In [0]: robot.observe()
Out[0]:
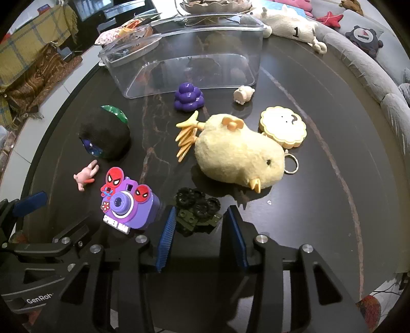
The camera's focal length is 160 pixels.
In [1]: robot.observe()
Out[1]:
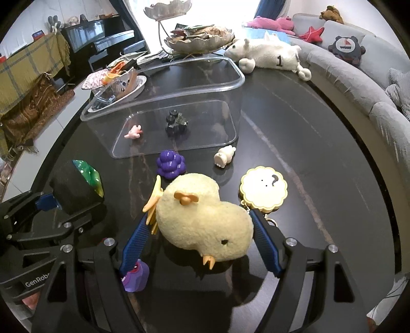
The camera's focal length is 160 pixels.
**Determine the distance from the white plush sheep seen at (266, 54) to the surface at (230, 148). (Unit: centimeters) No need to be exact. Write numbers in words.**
forty-two centimetres

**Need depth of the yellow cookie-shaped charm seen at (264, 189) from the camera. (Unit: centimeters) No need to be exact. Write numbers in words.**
sixteen centimetres

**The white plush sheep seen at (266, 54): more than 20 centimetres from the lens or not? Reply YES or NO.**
YES

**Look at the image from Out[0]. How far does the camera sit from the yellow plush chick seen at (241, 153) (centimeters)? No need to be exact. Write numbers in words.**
eleven centimetres

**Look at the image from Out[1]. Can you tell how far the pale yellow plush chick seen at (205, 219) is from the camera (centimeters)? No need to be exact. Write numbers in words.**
nine centimetres

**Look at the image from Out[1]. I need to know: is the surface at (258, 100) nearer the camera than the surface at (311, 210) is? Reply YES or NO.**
NO

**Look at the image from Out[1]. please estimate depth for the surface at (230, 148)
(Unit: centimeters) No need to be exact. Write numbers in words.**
twenty centimetres

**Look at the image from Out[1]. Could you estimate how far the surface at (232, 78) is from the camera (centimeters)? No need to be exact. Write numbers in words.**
twenty centimetres

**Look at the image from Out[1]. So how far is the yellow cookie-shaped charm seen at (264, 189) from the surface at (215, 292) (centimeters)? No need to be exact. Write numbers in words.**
twelve centimetres

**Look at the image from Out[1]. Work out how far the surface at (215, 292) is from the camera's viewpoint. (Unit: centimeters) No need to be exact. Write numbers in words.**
twelve centimetres

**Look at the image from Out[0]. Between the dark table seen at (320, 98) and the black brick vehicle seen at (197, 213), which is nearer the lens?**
the black brick vehicle

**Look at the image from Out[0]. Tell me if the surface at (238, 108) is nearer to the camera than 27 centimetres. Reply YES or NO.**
YES

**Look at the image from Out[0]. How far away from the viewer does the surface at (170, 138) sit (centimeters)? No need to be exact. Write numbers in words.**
eighteen centimetres

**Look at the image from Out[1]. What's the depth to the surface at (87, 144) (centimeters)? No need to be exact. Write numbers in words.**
twenty-nine centimetres

